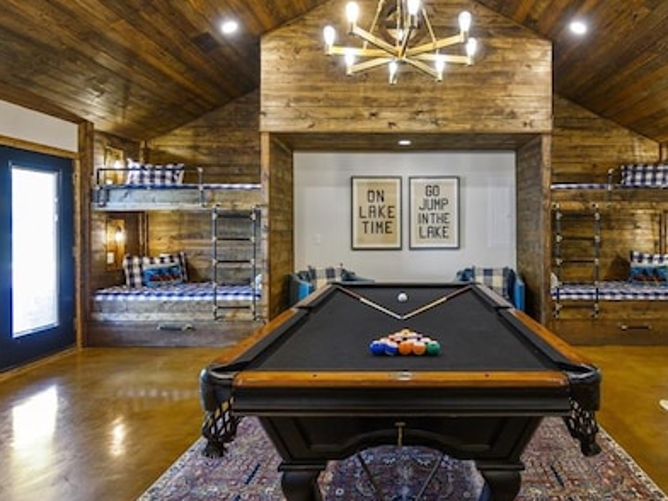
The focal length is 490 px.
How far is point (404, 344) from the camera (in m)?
2.029
